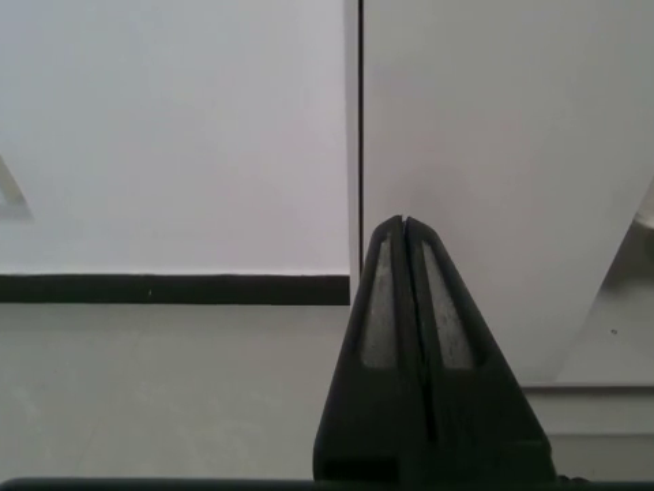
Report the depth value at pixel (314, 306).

Approximately 71.2 centimeters.

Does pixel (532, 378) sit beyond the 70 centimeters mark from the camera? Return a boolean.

False

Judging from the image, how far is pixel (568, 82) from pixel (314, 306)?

Approximately 52.1 centimeters.

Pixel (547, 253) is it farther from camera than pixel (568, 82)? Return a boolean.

True

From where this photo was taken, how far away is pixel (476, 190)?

Approximately 30.6 centimeters.

